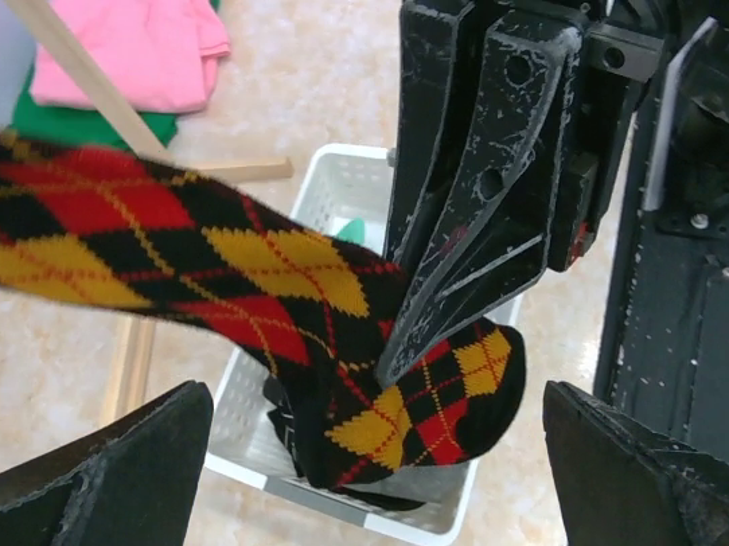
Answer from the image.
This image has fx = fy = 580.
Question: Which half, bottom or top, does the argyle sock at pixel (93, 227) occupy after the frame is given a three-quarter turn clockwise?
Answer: bottom

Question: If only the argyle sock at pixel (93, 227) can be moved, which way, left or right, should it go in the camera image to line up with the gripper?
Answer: right

